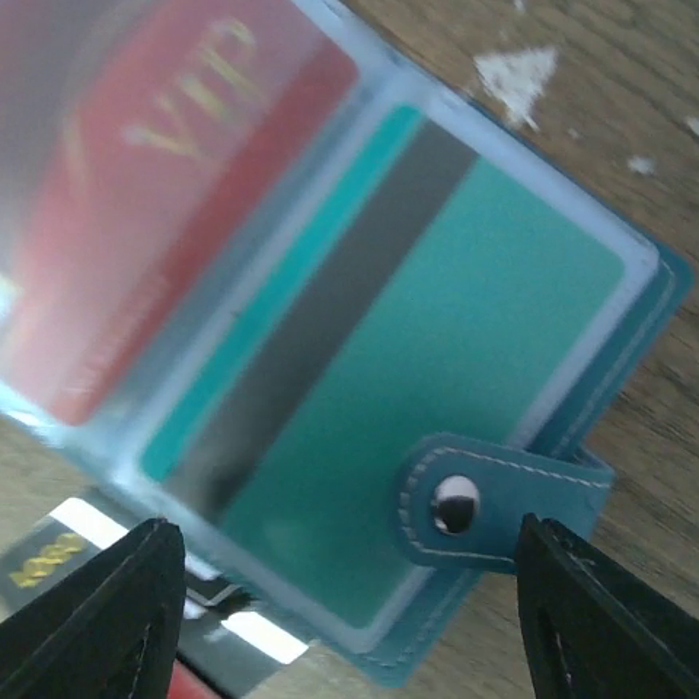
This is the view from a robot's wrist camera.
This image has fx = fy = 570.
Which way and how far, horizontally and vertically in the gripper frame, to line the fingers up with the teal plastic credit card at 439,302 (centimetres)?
1.6 to the right, then 3.4 up
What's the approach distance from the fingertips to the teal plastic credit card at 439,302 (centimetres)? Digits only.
2.9
